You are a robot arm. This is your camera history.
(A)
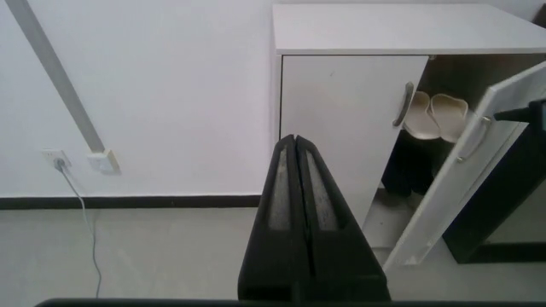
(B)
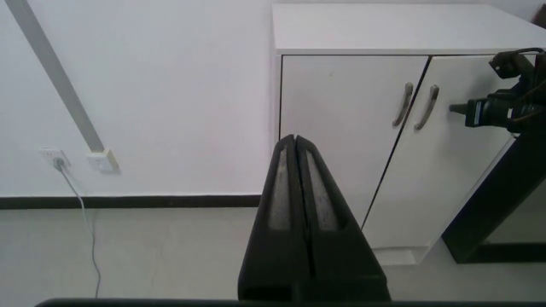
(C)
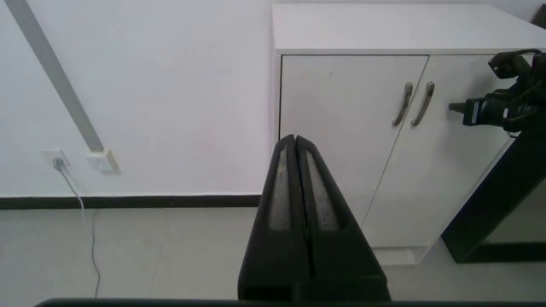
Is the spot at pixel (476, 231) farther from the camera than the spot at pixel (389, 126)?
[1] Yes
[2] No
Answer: 1
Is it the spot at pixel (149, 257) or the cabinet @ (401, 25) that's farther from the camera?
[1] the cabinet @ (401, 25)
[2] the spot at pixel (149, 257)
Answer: 2
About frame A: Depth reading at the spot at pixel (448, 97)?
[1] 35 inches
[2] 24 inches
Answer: 2
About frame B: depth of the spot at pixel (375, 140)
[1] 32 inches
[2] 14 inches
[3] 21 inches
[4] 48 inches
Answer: 3
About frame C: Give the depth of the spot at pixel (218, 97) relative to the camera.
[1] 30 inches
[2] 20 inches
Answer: 1
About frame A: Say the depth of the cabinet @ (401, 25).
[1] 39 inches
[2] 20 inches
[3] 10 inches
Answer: 2
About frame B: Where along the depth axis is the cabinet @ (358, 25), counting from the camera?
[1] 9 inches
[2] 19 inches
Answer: 2
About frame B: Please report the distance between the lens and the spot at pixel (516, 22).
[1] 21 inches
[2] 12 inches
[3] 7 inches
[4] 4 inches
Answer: 1
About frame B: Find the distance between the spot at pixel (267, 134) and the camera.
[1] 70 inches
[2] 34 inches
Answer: 2
